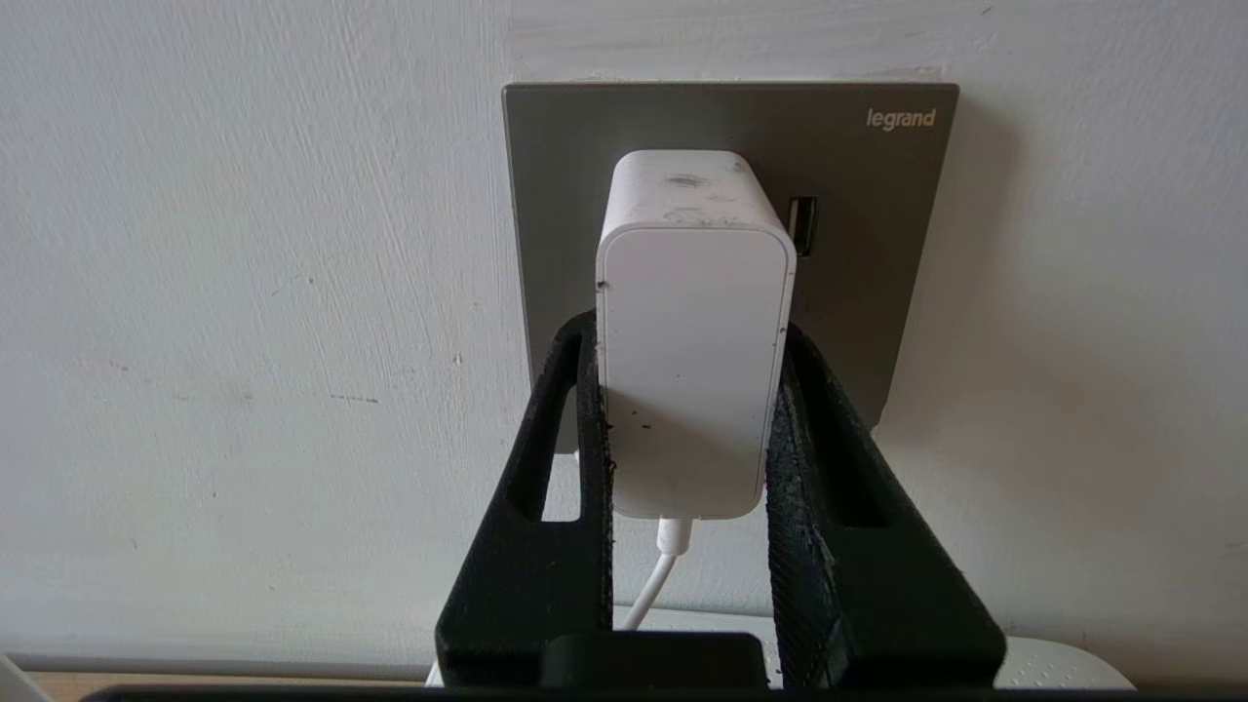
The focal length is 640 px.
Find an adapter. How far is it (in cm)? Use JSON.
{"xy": [694, 331], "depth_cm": 10.0}
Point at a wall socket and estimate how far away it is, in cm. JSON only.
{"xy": [878, 194], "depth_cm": 13.0}
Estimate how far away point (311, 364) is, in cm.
16.8
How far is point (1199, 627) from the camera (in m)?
0.203
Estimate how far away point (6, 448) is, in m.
0.190
